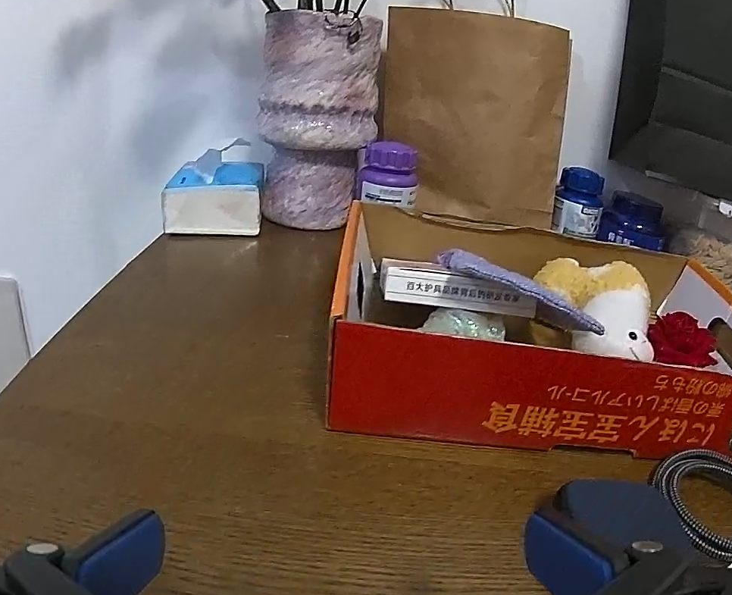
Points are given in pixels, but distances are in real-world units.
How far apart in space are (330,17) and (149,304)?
32.4 centimetres

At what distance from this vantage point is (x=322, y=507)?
0.840 ft

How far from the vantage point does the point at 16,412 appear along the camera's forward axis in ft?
0.955

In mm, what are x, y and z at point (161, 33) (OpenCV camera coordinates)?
(-257, -350, 644)

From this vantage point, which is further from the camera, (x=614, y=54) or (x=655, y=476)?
(x=614, y=54)

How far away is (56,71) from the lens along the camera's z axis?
2.180 ft

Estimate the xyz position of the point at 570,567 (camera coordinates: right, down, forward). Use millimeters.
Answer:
(45, 57, 106)

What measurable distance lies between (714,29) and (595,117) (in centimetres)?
20.2

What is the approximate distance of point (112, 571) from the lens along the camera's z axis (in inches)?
3.86

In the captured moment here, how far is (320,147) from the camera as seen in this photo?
56.8 cm

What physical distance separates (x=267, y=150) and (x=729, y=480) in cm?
60.5

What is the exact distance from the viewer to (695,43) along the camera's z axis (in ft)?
1.633

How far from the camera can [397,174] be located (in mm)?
581

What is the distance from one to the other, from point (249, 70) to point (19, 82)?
355 mm

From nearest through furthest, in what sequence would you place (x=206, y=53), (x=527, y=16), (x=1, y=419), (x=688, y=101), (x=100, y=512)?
1. (x=100, y=512)
2. (x=1, y=419)
3. (x=688, y=101)
4. (x=527, y=16)
5. (x=206, y=53)

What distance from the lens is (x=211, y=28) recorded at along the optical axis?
64.0 cm

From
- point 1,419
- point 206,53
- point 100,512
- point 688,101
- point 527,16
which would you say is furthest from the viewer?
point 206,53

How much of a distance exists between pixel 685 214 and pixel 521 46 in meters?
0.278

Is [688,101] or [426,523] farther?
[688,101]

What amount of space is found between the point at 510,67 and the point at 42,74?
62.0 cm

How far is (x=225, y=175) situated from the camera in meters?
0.583

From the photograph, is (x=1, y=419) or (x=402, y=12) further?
(x=402, y=12)

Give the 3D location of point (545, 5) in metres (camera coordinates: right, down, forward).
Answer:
(0.217, -0.359, 0.597)
